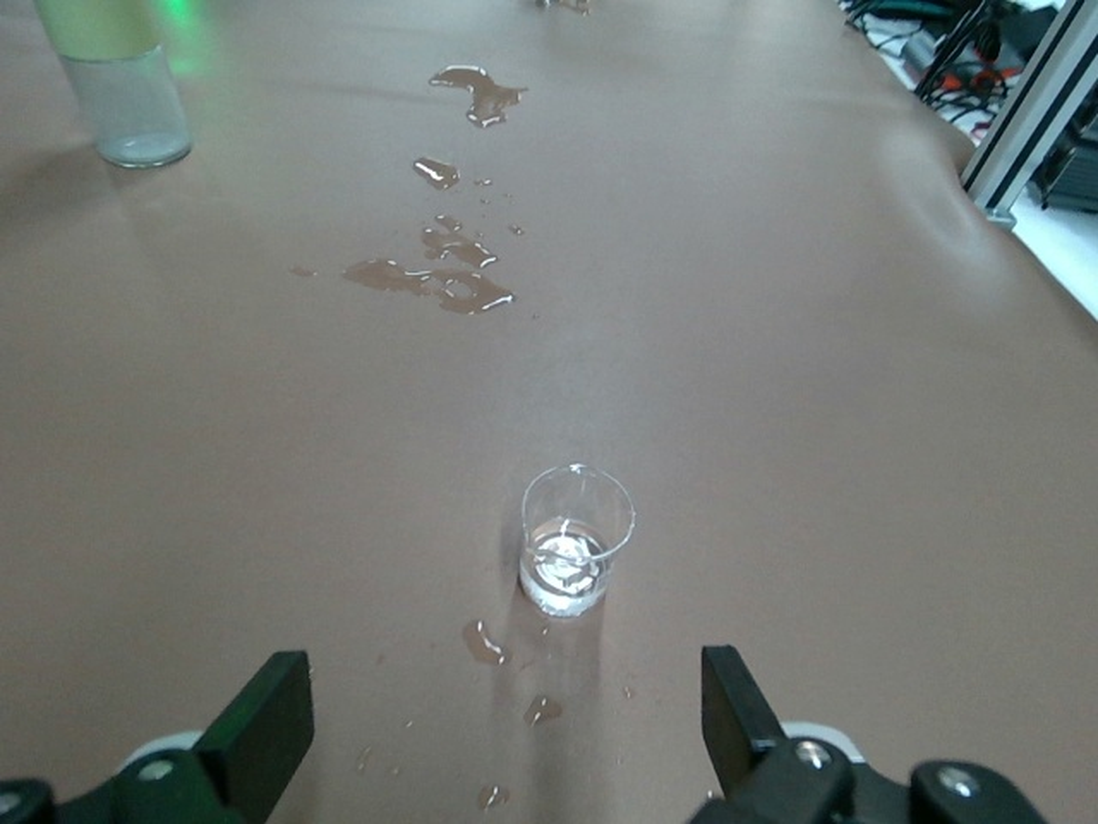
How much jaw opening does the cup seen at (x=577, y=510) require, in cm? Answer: 5.5 cm
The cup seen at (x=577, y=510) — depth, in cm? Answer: 36.8 cm
